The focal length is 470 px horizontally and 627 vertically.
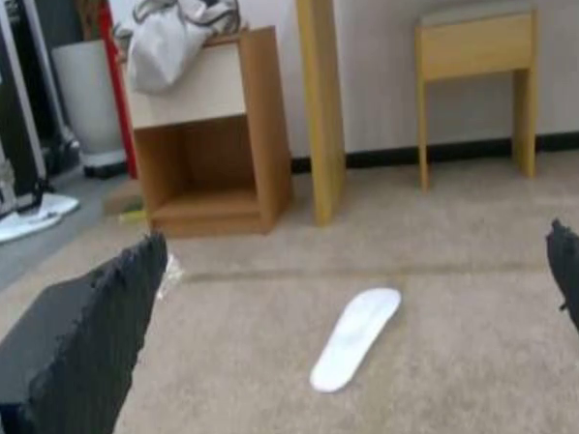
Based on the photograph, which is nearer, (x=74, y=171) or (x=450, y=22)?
(x=450, y=22)

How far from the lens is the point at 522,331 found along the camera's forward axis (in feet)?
2.681

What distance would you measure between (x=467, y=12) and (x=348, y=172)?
0.587 m

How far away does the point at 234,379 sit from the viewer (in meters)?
0.866

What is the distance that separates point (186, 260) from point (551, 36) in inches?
50.64

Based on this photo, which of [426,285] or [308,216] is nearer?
[426,285]

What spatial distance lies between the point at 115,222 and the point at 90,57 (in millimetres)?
756

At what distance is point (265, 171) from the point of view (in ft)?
4.680

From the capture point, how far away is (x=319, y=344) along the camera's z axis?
905 millimetres

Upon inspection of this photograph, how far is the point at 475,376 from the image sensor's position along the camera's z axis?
0.744 meters

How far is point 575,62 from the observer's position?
4.950ft

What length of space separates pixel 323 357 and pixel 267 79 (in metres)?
0.834

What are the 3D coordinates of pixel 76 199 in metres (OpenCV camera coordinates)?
(-0.872, -0.051, 2.005)

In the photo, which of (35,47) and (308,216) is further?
(35,47)

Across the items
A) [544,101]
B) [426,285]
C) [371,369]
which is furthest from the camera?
[544,101]

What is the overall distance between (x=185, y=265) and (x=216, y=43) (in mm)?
464

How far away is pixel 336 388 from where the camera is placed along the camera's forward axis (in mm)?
785

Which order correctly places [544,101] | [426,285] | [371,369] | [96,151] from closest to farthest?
[371,369]
[426,285]
[544,101]
[96,151]

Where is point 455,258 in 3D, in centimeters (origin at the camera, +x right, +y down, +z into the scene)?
(38.8, 7.3, 107.3)

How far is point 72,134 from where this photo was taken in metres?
2.572

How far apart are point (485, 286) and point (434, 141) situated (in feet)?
2.585

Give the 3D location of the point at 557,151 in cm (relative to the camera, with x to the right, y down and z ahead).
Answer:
(91.0, -16.9, 154.8)

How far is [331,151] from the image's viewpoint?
1495 mm
